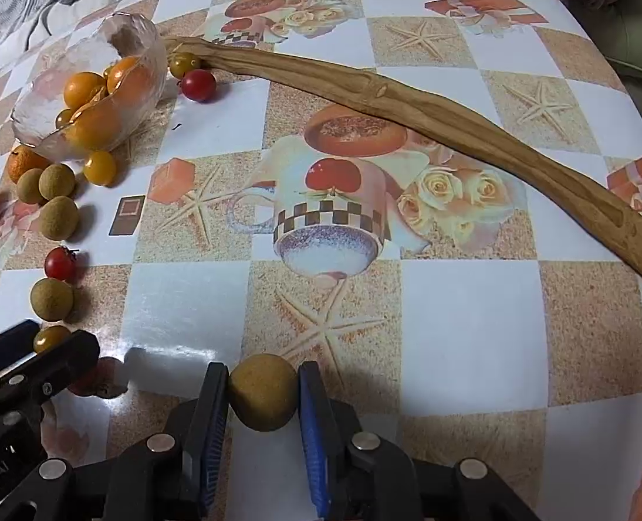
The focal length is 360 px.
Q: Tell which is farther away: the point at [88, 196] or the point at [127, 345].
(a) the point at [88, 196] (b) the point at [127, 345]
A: a
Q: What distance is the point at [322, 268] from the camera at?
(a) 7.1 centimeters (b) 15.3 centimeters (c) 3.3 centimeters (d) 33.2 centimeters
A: b
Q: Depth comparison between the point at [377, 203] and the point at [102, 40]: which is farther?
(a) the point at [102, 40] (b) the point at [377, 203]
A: a
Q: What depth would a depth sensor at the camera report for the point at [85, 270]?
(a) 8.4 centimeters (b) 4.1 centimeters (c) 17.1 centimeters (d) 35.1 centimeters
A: c
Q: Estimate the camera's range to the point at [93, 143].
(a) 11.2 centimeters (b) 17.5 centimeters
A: b
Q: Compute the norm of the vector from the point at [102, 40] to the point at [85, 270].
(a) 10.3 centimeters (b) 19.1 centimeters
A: b
